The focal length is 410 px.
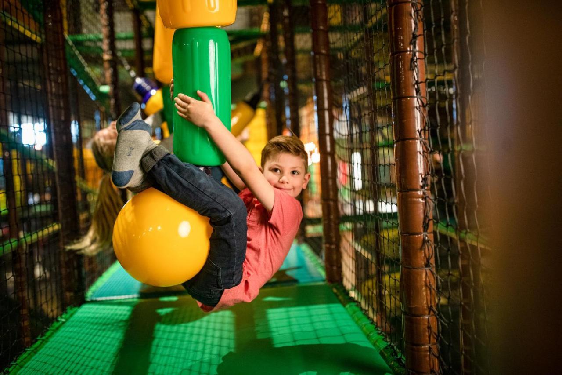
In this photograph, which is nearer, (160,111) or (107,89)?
(160,111)

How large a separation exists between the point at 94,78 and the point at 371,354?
10.6ft

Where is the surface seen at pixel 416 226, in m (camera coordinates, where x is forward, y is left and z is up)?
(1.14, -0.38, -0.11)

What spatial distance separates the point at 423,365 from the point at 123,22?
14.6ft

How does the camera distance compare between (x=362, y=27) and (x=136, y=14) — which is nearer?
(x=362, y=27)

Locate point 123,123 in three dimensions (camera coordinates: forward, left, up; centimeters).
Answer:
(109, 42, 17)

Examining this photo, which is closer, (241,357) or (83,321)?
(241,357)

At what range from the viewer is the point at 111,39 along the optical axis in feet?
8.98

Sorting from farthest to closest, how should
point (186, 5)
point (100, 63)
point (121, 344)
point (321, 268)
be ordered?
1. point (100, 63)
2. point (321, 268)
3. point (121, 344)
4. point (186, 5)

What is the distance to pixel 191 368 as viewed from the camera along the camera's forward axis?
1473 millimetres

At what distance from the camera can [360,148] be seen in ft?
5.75

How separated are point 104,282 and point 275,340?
57.6 inches

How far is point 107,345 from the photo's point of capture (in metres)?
1.69

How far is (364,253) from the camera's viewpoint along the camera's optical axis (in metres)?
2.32

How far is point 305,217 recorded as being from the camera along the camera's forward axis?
11.9ft

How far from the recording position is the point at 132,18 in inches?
138

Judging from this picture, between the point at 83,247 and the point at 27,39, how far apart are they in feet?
4.87

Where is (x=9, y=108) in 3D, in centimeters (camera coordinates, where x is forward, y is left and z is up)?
(473, 315, 92)

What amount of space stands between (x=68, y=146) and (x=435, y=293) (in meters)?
1.99

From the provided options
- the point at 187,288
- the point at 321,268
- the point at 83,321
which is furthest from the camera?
the point at 321,268

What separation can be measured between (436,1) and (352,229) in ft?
6.15

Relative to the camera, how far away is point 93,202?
11.1 feet

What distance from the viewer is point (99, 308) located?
7.11ft
